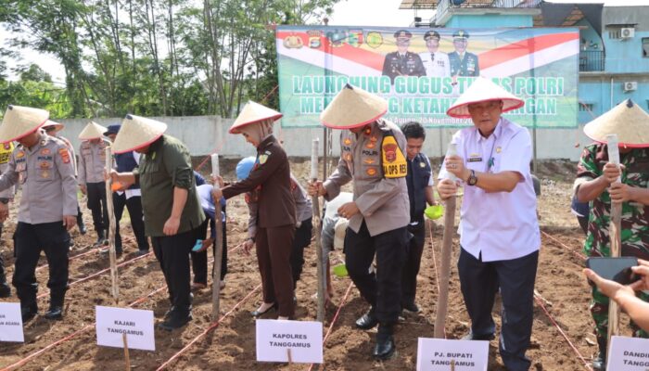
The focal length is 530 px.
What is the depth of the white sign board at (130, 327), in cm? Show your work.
Edges: (95, 325), (154, 330)
Physical size ≈ 34.5 cm
Apparent size = √((154 − 95)² + (330 − 325)²) = 59 px
Depth = focal length × physical size ÷ apparent size = 530 × 34.5 ÷ 59 = 309.9 cm
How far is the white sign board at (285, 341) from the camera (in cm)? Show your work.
Edges: (255, 340), (323, 342)
Physical size ≈ 35.5 cm
Apparent size = √((323 − 255)² + (342 − 340)²) = 68 px
Depth = focal length × physical size ÷ apparent size = 530 × 35.5 ÷ 68 = 276.7 cm
